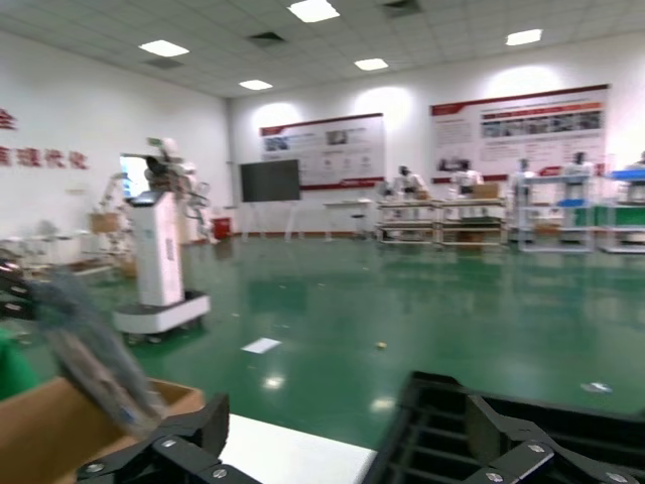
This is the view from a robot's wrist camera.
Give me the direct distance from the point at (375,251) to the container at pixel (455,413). roughly 19.7 ft
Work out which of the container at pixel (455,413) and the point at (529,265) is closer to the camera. the container at pixel (455,413)
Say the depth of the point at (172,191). roughly 11.1 ft
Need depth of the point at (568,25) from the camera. roughly 19.2 ft
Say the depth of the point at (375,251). roughly 21.2 ft
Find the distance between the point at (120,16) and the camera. roughly 17.0 ft
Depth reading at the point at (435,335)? roughly 9.8 ft
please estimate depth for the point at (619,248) roughly 17.6 ft
